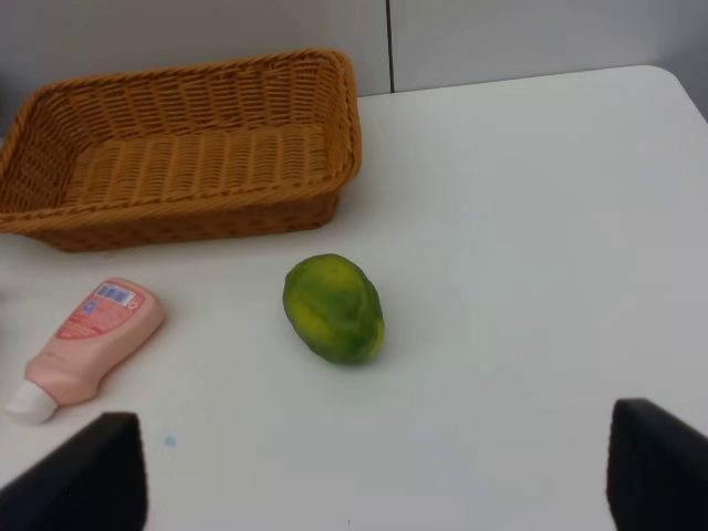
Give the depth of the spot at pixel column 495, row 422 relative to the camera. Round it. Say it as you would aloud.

forty-one centimetres

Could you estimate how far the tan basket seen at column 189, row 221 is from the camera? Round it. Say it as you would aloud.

fifty-two centimetres

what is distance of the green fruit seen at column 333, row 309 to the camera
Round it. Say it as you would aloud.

forty-two centimetres

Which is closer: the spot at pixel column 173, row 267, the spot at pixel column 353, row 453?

the spot at pixel column 353, row 453

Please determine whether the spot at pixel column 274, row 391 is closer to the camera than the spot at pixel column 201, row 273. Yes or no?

yes

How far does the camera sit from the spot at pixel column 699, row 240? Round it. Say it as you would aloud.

forty-nine centimetres

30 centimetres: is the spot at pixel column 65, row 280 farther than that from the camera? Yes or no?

yes

